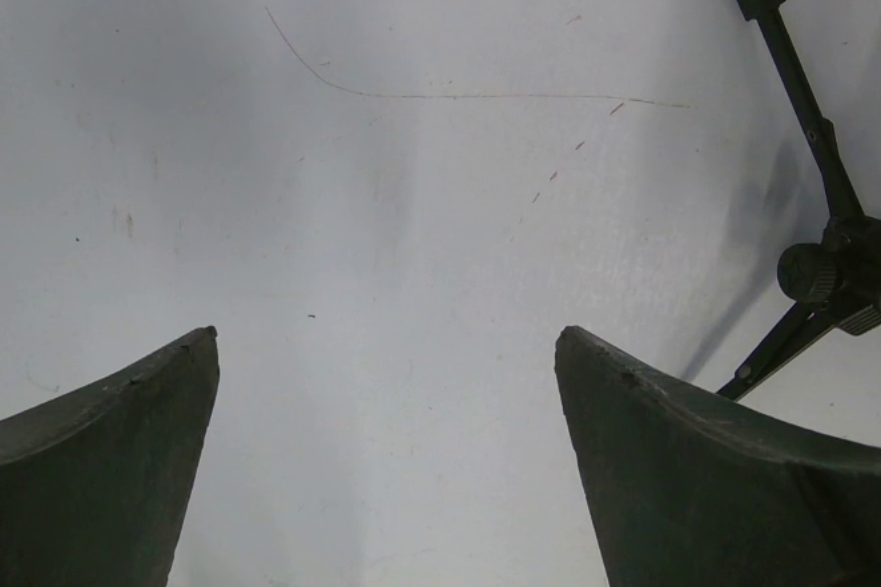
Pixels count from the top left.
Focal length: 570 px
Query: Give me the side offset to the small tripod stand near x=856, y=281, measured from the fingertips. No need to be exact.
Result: right: 7 in
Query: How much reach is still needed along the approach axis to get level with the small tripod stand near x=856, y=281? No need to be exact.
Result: around 2 in
